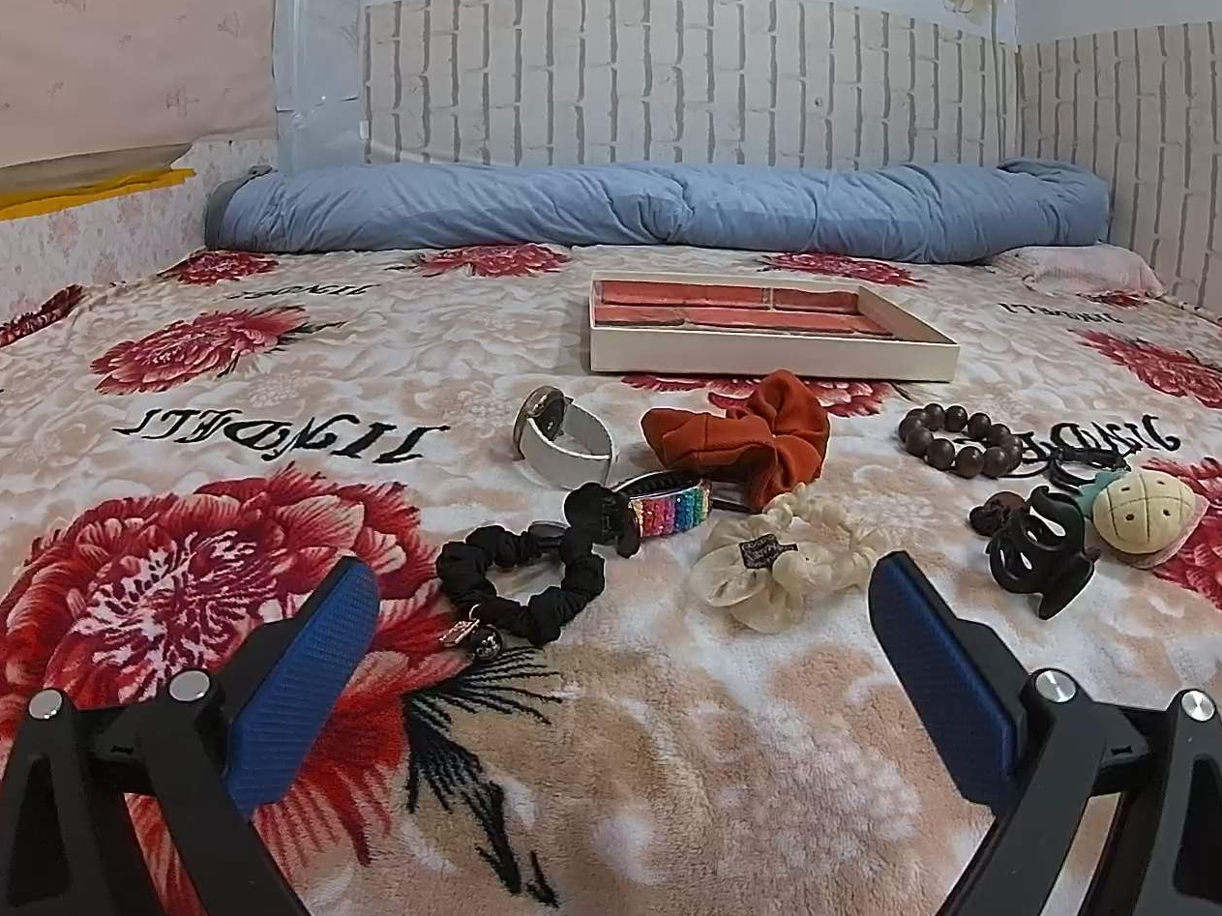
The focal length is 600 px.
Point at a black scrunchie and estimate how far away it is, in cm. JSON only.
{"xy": [488, 547], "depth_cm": 23.6}
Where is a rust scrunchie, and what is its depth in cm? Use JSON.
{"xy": [773, 438], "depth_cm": 28.4}
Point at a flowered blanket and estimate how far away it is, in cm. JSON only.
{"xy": [670, 818], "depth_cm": 12.9}
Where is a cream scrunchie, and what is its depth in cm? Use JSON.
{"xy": [767, 600], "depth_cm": 20.9}
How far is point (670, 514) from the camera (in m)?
0.27
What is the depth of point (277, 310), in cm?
63.3
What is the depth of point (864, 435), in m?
0.38
